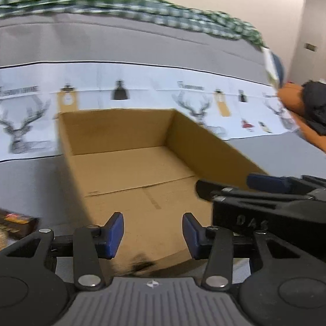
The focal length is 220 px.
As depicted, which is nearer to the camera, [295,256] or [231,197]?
[295,256]

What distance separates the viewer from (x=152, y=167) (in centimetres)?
46.8

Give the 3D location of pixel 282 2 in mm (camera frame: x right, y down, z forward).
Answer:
(992, -1306, 1198)

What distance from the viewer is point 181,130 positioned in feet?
1.674

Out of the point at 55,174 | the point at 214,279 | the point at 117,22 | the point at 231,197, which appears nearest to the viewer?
the point at 214,279

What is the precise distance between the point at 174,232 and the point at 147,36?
654 millimetres

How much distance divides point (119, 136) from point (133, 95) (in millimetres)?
257

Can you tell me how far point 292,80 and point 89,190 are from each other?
2633 millimetres

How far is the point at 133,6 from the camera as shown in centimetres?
59.5

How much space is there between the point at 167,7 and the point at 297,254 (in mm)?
877

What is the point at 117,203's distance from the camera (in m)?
0.359

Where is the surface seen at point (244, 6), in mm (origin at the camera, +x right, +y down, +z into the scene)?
(515, -967, 1023)

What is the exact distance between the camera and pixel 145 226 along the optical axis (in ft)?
1.083

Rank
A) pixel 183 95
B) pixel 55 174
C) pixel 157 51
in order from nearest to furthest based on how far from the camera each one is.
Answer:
pixel 55 174, pixel 157 51, pixel 183 95

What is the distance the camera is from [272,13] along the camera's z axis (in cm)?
119.2

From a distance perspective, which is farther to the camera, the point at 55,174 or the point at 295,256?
the point at 55,174

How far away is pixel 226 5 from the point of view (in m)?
0.953

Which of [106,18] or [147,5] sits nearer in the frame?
[106,18]

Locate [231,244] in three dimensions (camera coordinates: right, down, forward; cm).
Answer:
(2.9, 3.4, 8.3)

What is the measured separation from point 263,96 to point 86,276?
1259 millimetres

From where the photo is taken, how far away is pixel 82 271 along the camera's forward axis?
0.062m

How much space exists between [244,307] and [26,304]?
6.1 centimetres

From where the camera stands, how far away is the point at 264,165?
2.161ft
